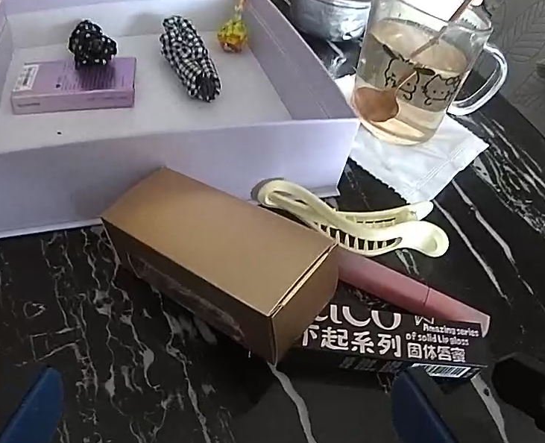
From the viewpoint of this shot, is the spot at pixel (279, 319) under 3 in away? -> No
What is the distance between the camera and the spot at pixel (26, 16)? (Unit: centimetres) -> 32.4 cm
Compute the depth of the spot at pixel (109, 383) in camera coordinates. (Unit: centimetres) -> 18.3 cm
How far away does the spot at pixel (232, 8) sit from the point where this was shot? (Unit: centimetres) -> 39.0 cm
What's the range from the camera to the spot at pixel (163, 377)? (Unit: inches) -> 7.5 in
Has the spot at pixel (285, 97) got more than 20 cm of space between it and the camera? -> Yes
